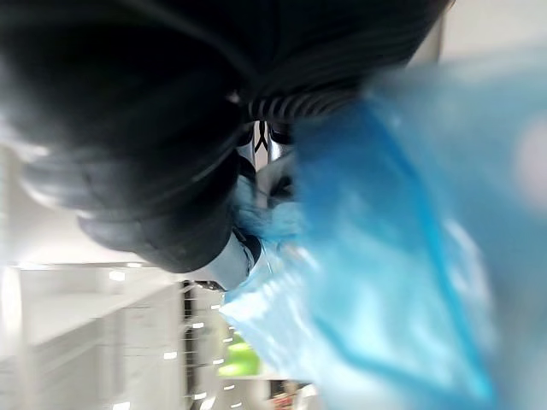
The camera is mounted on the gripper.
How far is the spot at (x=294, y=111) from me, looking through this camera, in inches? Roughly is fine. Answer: 3 inches.
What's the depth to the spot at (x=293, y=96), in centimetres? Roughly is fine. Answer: 7 centimetres.
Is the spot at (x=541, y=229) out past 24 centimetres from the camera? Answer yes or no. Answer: No.
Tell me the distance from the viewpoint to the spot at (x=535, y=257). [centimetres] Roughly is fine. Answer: 11 centimetres.
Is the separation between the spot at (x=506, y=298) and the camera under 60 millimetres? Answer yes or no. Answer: No.
